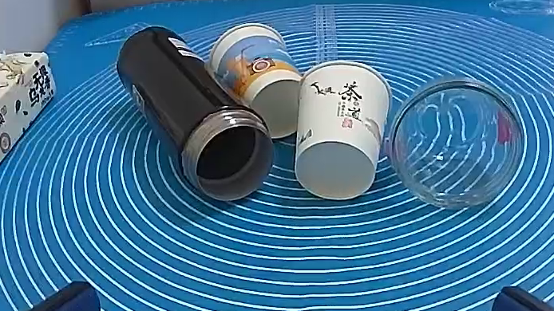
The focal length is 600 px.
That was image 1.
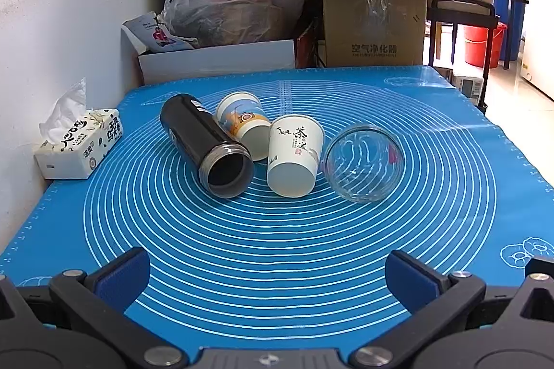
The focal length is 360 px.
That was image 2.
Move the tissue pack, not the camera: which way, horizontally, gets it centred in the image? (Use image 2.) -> right
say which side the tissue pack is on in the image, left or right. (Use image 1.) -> left
